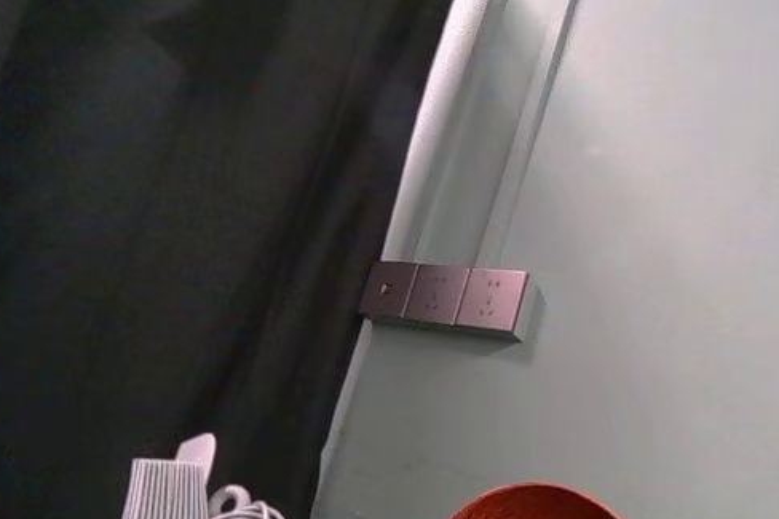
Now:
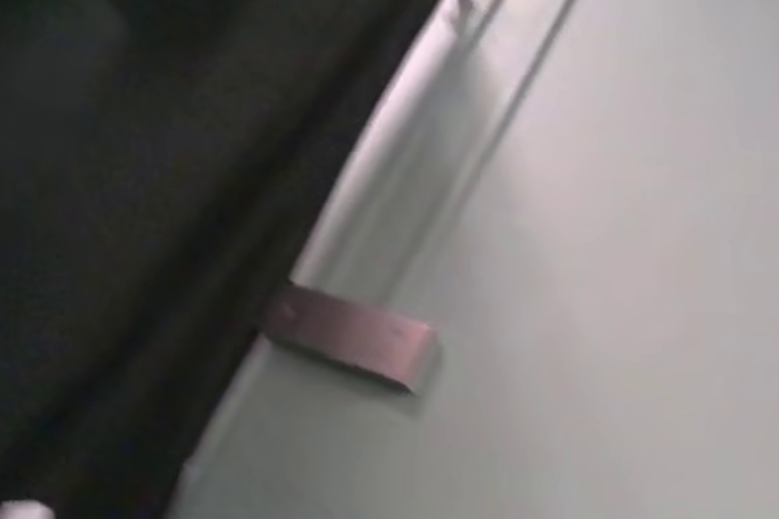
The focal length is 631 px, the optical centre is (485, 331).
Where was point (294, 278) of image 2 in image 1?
[385, 257]
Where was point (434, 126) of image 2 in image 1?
[487, 80]
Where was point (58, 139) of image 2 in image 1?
[148, 161]
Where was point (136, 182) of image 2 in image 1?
[222, 189]
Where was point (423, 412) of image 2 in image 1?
[534, 357]
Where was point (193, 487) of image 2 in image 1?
[330, 471]
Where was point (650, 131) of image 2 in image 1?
[711, 25]
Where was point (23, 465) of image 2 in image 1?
hidden
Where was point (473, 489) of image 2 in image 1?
[601, 421]
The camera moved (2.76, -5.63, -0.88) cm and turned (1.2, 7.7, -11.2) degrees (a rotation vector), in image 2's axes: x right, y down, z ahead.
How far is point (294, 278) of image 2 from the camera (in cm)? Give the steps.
Match in image 1: (385, 257)
Lens distortion: small
Corrected for the turn = (385, 257) rotated by (-1.2, -7.7, 11.2) degrees = (312, 241)
Parallax in y = 241 - 278 = -37 px
Pixels from centre = 241 - 331 = -90 px
Depth = (focal length * move down - pixels from centre * move ahead) / parallax = (631 * (-5.63) - (-90) * (-0.88)) / (-37) = (-3552.53 - 79.2) / (-37) = -3631.73 / (-37) = 98.2 cm
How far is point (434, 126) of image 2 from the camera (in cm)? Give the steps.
Match in image 1: (487, 80)
Lens distortion: small
Corrected for the turn = (487, 80) rotated by (-1.2, -7.7, 11.2) degrees = (450, 91)
Parallax in y = 91 - 126 = -35 px
Pixels from centre = 91 - 331 = -240 px
Depth = (focal length * move down - pixels from centre * move ahead) / parallax = (631 * (-5.63) - (-240) * (-0.88)) / (-35) = (-3552.53 - 211.2) / (-35) = -3763.73 / (-35) = 107.5 cm
